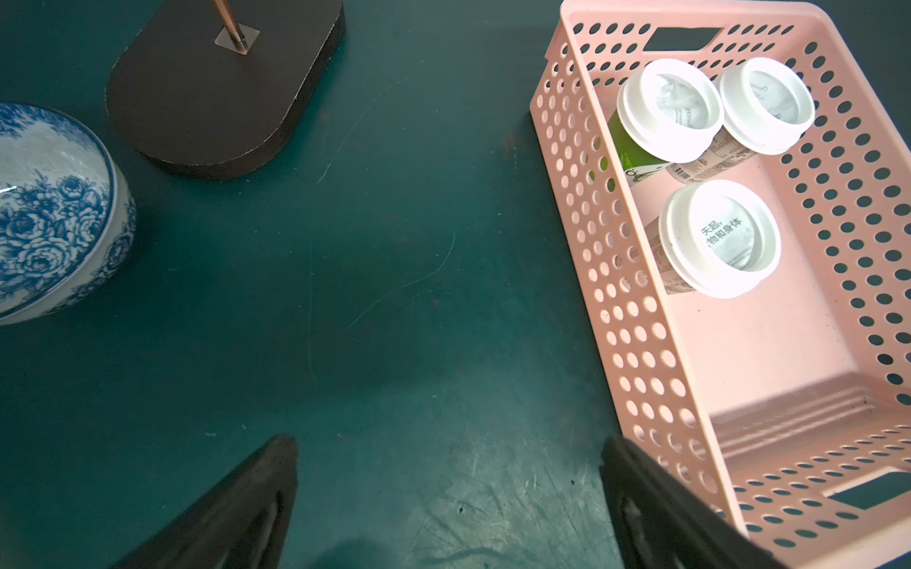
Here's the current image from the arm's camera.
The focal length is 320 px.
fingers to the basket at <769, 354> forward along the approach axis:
144 millimetres
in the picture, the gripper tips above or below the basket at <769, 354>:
below
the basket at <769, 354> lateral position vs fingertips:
262 millimetres right
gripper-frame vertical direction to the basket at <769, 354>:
down
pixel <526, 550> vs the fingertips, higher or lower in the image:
lower
